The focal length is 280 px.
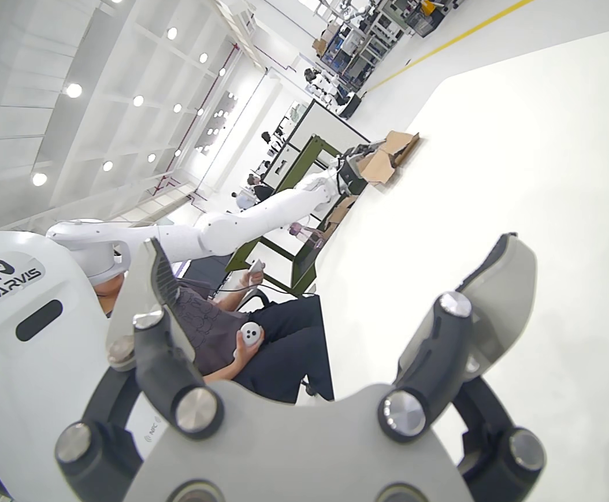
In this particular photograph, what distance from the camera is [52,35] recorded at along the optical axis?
323.3 centimetres

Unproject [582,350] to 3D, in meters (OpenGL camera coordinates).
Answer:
(0.200, -0.074, -0.183)

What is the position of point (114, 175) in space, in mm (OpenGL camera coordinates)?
(-3866, 1523, -5423)

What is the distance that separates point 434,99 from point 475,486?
0.759 metres

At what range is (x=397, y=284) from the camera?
42.5cm

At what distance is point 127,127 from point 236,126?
221.0 cm

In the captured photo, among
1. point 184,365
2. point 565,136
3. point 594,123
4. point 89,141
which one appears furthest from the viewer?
point 89,141

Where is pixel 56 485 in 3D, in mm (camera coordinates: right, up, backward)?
(-305, -291, -334)

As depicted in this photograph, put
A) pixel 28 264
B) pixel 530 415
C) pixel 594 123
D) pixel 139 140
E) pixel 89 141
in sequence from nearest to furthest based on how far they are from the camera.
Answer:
pixel 530 415
pixel 594 123
pixel 28 264
pixel 89 141
pixel 139 140

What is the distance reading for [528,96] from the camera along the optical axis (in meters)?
0.335

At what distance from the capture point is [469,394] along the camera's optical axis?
3.18 inches

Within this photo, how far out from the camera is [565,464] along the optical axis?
0.163 m

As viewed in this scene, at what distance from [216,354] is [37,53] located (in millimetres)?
5050

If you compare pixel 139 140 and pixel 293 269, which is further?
pixel 139 140

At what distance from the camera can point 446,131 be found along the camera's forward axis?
49.2 cm

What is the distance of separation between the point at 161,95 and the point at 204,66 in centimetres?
124.3

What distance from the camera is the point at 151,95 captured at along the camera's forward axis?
5.046m

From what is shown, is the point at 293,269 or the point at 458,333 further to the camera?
the point at 293,269

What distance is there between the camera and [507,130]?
0.347 meters

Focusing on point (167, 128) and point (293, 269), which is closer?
point (293, 269)

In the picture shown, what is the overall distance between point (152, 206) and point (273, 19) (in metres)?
4.537

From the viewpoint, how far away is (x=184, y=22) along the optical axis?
4.616 m

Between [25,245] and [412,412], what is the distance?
527mm
